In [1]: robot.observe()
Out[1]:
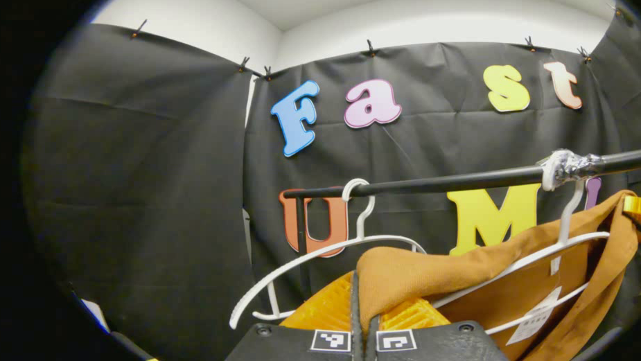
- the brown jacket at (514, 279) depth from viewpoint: 10 centimetres.
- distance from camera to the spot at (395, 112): 68 centimetres.
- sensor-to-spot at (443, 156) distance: 60 centimetres.
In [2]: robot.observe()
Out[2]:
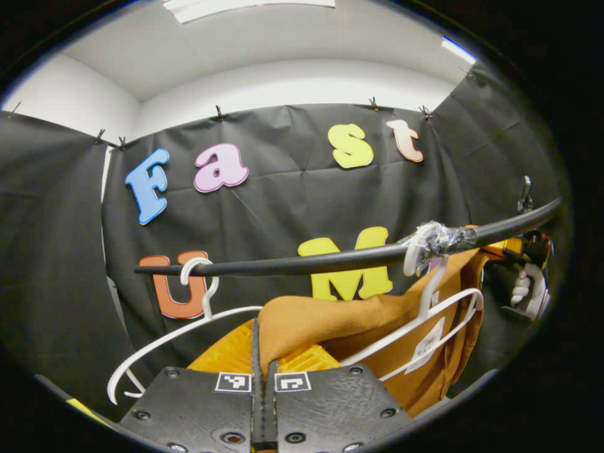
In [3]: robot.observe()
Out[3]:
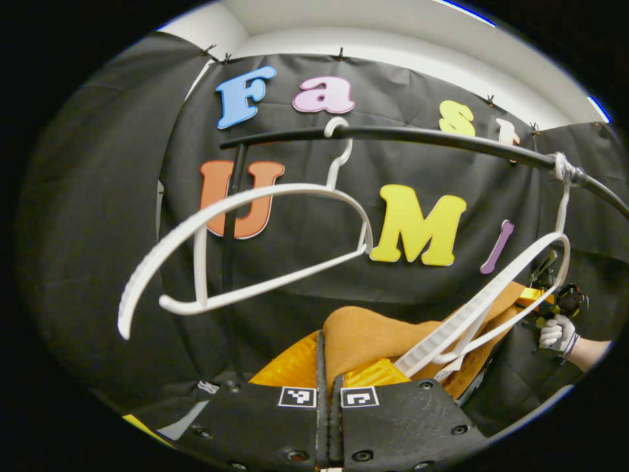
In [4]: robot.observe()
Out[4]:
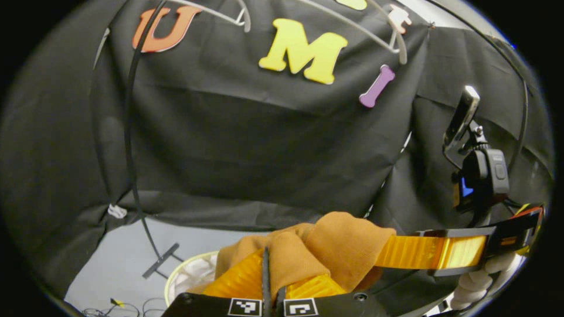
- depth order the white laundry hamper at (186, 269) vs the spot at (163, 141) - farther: The spot at (163, 141).
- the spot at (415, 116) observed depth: 80 centimetres.
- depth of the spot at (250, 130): 75 centimetres.
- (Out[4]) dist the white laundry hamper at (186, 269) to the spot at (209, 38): 88 centimetres.
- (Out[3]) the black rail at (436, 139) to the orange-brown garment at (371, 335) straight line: 18 centimetres.
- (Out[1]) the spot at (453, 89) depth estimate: 60 centimetres.
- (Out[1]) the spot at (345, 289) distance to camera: 12 centimetres.
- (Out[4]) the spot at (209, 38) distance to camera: 53 centimetres.
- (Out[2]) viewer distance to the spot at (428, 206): 73 centimetres.
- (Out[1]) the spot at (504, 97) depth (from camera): 51 centimetres.
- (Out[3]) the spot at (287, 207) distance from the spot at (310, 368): 56 centimetres.
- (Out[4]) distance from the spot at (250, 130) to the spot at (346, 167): 53 centimetres.
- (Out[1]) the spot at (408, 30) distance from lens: 103 centimetres.
